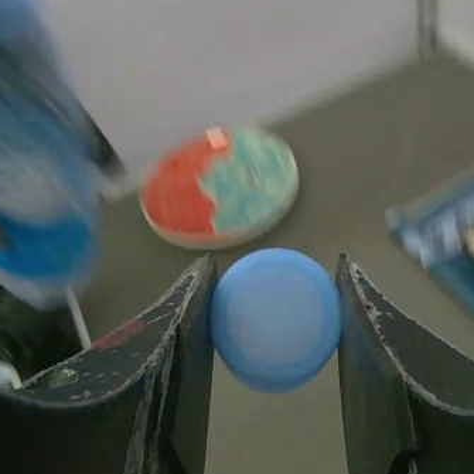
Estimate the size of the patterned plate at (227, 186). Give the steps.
True size ~ 21.6 cm
Edge pixels: (156, 230), (289, 149)
Size in pixels = sqrt((289 - 156)**2 + (230 - 149)**2) = 156 px
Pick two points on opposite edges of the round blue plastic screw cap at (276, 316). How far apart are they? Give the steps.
True size ~ 3.3 cm
Edge pixels: (276, 249), (276, 392)
Size in pixels = 392 - 249 = 143 px
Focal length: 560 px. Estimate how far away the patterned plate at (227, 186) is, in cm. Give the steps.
Distance from the camera = focal length * true size / size in pixels = 560 * 21.6 / 156 = 77.5 cm
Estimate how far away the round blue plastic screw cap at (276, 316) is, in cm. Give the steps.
Distance from the camera = focal length * true size / size in pixels = 560 * 3.3 / 143 = 12.9 cm
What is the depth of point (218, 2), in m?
0.808
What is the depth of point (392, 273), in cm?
64.9
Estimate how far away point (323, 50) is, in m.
0.948
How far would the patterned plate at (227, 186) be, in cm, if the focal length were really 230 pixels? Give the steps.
Distance from the camera = focal length * true size / size in pixels = 230 * 21.6 / 156 = 31.8 cm
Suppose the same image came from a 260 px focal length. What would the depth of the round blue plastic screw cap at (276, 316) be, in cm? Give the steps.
Distance from the camera = focal length * true size / size in pixels = 260 * 3.3 / 143 = 6.0 cm
